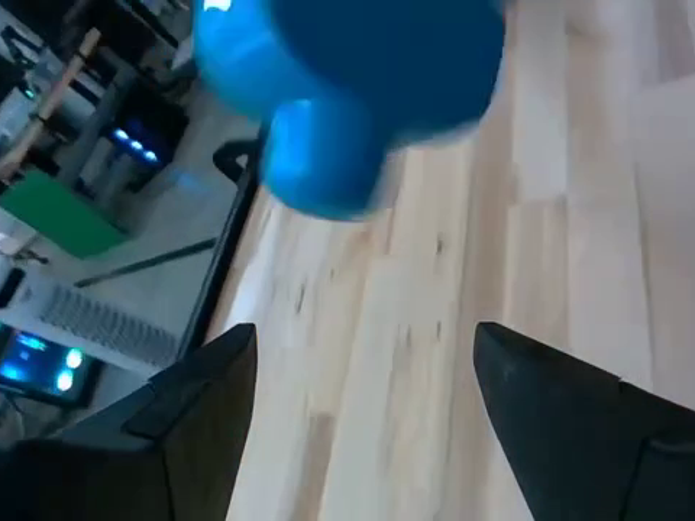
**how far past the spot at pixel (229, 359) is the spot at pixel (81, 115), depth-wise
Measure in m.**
3.50 metres

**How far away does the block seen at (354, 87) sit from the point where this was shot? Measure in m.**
0.10 metres

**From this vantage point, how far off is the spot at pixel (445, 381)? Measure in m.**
0.34 metres

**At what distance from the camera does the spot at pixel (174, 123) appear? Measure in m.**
3.53 metres

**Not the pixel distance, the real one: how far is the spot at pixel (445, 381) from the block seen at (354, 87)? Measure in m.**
0.28 metres

